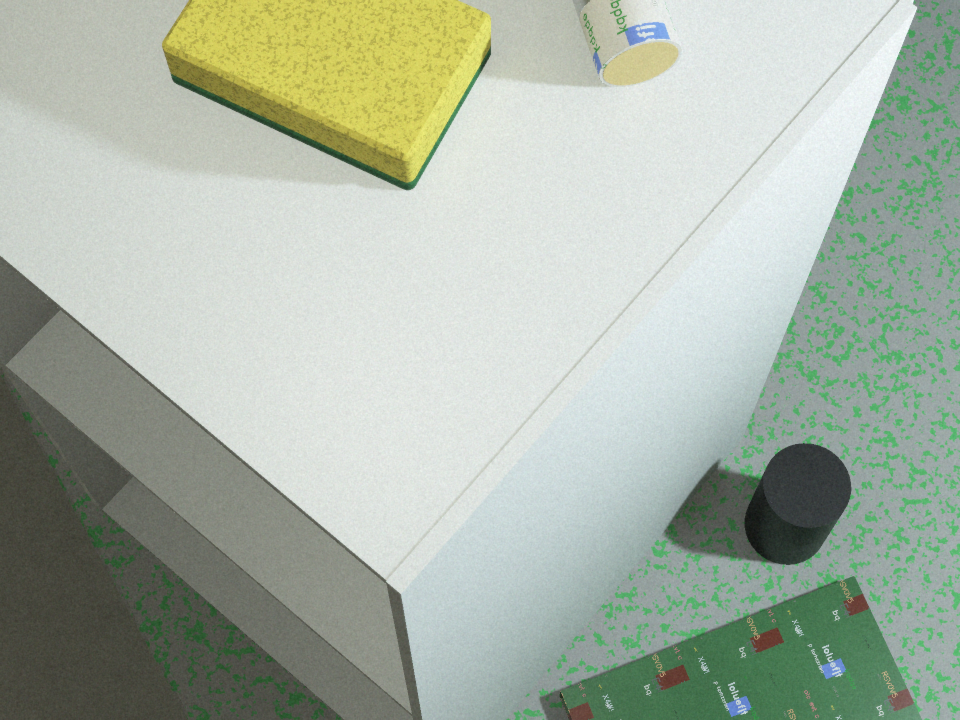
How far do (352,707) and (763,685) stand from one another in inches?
10.00

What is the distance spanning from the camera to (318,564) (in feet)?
3.139

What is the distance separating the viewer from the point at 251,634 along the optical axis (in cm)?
121.7

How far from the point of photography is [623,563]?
1177 mm

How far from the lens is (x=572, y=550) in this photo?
0.957 m

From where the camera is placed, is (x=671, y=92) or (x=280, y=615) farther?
(x=280, y=615)

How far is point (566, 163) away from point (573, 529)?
23.7cm

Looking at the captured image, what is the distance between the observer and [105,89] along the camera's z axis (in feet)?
2.447

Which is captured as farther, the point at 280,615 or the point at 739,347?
the point at 280,615

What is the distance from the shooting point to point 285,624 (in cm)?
121.9

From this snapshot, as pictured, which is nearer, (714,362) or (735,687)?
(714,362)

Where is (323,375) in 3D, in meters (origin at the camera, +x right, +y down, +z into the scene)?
(-0.057, 0.006, 0.705)

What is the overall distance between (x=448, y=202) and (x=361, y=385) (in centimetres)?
7.9

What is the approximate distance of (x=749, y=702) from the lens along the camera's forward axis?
46.90 inches

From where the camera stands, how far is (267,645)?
121.5 centimetres

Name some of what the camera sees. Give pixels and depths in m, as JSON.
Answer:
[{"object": "sponge", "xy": [338, 72], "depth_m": 0.716}]

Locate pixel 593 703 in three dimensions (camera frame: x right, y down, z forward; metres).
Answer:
(0.070, 0.211, 1.191)

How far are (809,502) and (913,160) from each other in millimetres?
302
